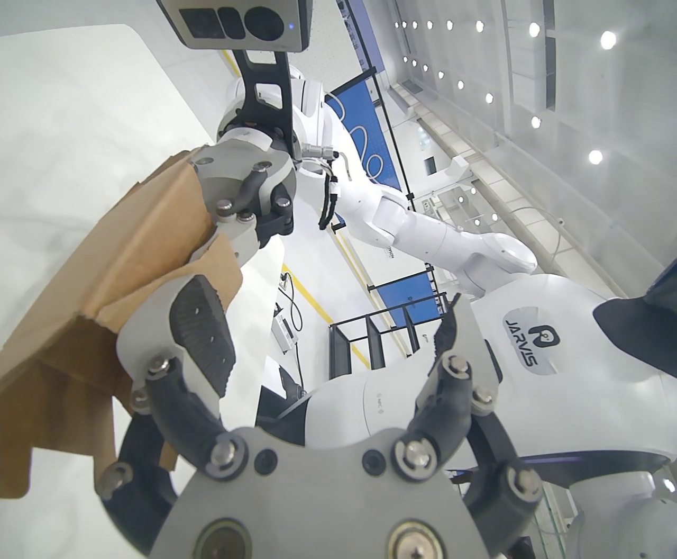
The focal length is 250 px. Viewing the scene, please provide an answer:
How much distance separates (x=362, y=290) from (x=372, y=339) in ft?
6.07

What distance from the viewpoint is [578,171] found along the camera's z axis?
3.23 meters

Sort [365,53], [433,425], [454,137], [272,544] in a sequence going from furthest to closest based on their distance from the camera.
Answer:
1. [454,137]
2. [365,53]
3. [433,425]
4. [272,544]

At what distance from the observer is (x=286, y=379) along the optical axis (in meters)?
1.01

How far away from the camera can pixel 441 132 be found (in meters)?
5.35

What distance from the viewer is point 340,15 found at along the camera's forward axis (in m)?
2.04

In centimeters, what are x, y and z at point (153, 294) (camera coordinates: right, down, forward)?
(-6.1, 0.4, 8.9)

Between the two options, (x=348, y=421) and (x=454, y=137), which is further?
(x=454, y=137)

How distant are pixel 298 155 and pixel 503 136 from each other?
579.3cm

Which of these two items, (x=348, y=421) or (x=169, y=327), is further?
(x=348, y=421)

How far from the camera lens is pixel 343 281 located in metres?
3.32

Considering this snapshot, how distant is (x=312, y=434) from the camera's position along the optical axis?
588 millimetres

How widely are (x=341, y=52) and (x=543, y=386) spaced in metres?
2.98

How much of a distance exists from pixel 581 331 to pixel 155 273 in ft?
1.50

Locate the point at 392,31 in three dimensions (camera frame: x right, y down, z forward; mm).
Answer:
(1451, -5331, 5012)

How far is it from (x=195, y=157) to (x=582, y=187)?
498.3cm

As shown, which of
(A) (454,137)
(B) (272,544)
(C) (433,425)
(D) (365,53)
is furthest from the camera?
(A) (454,137)

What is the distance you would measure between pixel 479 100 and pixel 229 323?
611.5cm

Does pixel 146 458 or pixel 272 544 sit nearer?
pixel 272 544

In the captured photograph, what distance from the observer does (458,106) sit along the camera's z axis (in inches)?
199.75

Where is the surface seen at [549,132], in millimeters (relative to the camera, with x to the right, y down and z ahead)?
(3294, -2201, 3422)

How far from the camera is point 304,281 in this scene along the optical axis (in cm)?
228.6

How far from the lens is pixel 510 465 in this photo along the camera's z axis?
6.2cm
